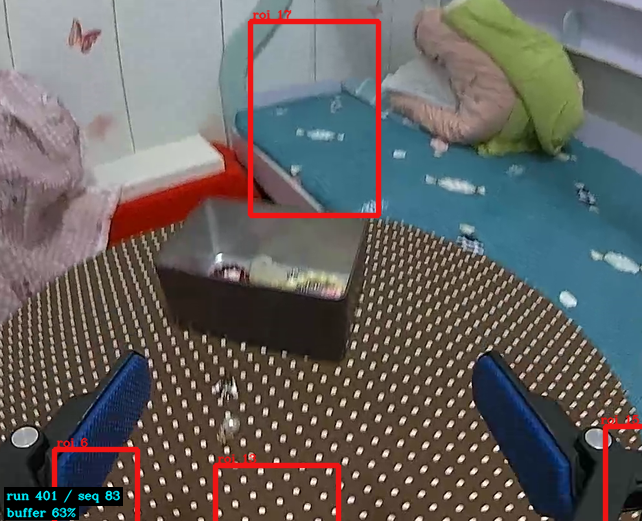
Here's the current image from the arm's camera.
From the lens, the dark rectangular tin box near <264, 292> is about two hundred fifty-eight millimetres away.
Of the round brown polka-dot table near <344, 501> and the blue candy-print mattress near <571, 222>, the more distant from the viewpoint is the blue candy-print mattress.
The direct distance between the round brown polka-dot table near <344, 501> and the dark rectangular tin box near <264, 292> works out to one hundred forty-two millimetres.
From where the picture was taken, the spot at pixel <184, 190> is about one thousand two hundred thirty millimetres away.
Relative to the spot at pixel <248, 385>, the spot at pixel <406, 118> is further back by one thousand one hundred eighty millimetres.
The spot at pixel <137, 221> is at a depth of one thousand one hundred eighty-eight millimetres.
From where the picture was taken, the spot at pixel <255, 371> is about two hundred eighty-two millimetres away.
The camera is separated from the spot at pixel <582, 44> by one thousand one hundred forty-one millimetres.
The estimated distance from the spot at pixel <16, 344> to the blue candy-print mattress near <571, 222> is one thousand one hundred fifty-seven millimetres.
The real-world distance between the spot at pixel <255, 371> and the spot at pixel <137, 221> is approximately one thousand seventy-four millimetres.
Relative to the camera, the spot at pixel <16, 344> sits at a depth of two hundred eighty-three millimetres.
